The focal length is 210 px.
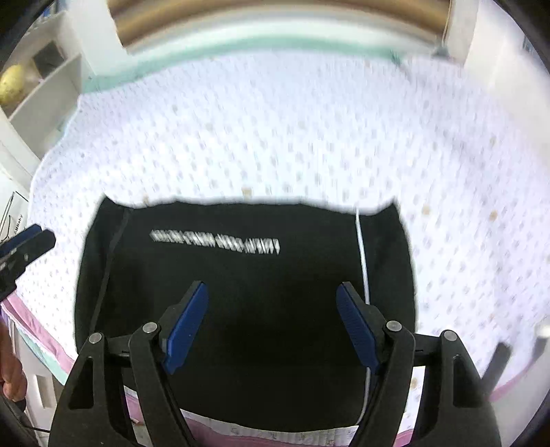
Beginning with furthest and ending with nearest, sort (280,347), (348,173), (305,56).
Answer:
1. (305,56)
2. (348,173)
3. (280,347)

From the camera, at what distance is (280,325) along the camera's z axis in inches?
8.63

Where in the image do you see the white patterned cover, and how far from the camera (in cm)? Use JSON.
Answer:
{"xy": [309, 138], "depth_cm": 41.7}

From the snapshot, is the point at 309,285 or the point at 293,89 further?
the point at 293,89

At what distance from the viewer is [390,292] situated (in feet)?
0.705

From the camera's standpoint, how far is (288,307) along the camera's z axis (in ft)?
0.738

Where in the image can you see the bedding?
(45, 337)

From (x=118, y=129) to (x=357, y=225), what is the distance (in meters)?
0.742

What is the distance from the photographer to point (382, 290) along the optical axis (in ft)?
0.721

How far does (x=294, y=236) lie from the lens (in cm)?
25.3

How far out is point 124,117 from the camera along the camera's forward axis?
52.1cm

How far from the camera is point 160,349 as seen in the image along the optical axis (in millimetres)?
64

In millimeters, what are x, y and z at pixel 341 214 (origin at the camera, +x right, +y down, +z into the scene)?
(92, -23, 279)

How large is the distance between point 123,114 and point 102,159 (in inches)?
8.82

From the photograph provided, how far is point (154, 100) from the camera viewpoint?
53.2cm

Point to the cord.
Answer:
(363, 261)

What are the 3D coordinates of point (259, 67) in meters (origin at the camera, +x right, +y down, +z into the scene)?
(-0.051, -0.540, 0.547)

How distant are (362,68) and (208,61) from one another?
1.879ft

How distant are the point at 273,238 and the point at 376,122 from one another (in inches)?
16.18

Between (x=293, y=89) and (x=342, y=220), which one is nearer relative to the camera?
(x=342, y=220)
